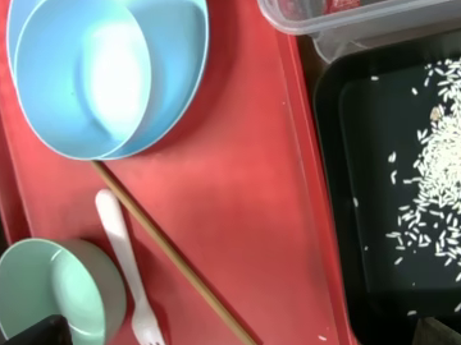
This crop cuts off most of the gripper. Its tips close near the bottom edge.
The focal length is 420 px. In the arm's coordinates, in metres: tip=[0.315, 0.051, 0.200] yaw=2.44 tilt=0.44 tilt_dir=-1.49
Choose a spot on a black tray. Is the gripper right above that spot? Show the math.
Black tray: at (348, 211)
Going straight down, the gripper lands at: (331, 207)
Gap right in the picture ≈ 0.009 m
Gap up in the picture ≈ -0.006 m
Picture right, in the arm's axes = (cos(yaw), sin(yaw)) = (cos(2.44), sin(2.44)) = (-0.764, 0.645)
Picture up, in the arm's axes = (-sin(yaw), cos(yaw)) = (-0.645, -0.764)
Move = gap right * picture right + gap up * picture up = 0.009 * (-0.764, 0.645) + (-0.006) * (-0.645, -0.764) = (-0.003, 0.010) m
Goal = tip + move = (0.315, 0.051) + (-0.003, 0.010) = (0.312, 0.061) m
Distance to move = sqrt((-0.003)^2 + 0.010^2) = 0.010 m
Lined up (within 0.02 m)? 0.010 < 0.02, so yes
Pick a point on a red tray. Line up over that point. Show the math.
Red tray: at (282, 147)
Going straight down, the gripper lands at: (331, 207)
Gap right in the picture ≈ -0.040 m
Gap up in the picture ≈ 0.037 m
Picture right, in the arm's axes = (cos(yaw), sin(yaw)) = (cos(2.44), sin(2.44)) = (-0.764, 0.645)
Picture up, in the arm's axes = (-sin(yaw), cos(yaw)) = (-0.645, -0.764)
Move = gap right * picture right + gap up * picture up = -0.040 * (-0.764, 0.645) + 0.037 * (-0.645, -0.764) = (0.007, -0.054) m
Goal = tip + move = (0.315, 0.051) + (0.007, -0.054) = (0.322, -0.003) m
Distance to move = sqrt(0.007^2 + (-0.054)^2) = 0.054 m
Lined up before moving (within 0.02 m)? 0.054 >= 0.02, so no
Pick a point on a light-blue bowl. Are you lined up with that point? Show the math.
Light-blue bowl: at (85, 59)
Going straight down, the gripper lands at: (331, 207)
Gap right in the picture ≈ -0.206 m
Gap up in the picture ≈ 0.107 m
Picture right, in the arm's axes = (cos(yaw), sin(yaw)) = (cos(2.44), sin(2.44)) = (-0.764, 0.645)
Picture up, in the arm's axes = (-sin(yaw), cos(yaw)) = (-0.645, -0.764)
Move = gap right * picture right + gap up * picture up = -0.206 * (-0.764, 0.645) + 0.107 * (-0.645, -0.764) = (0.088, -0.215) m
Goal = tip + move = (0.315, 0.051) + (0.088, -0.215) = (0.403, -0.164) m
Distance to move = sqrt(0.088^2 + (-0.215)^2) = 0.232 m
Lined up (within 0.02 m)? 0.232 >= 0.02, so no
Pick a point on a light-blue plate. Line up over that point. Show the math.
Light-blue plate: at (170, 7)
Going straight down, the gripper lands at: (331, 207)
Gap right in the picture ≈ -0.123 m
Gap up in the picture ≈ 0.139 m
Picture right, in the arm's axes = (cos(yaw), sin(yaw)) = (cos(2.44), sin(2.44)) = (-0.764, 0.645)
Picture up, in the arm's axes = (-sin(yaw), cos(yaw)) = (-0.645, -0.764)
Move = gap right * picture right + gap up * picture up = -0.123 * (-0.764, 0.645) + 0.139 * (-0.645, -0.764) = (0.004, -0.186) m
Goal = tip + move = (0.315, 0.051) + (0.004, -0.186) = (0.319, -0.135) m
Distance to move = sqrt(0.004^2 + (-0.186)^2) = 0.186 m
Lined up before moving (within 0.02 m)? 0.186 >= 0.02, so no
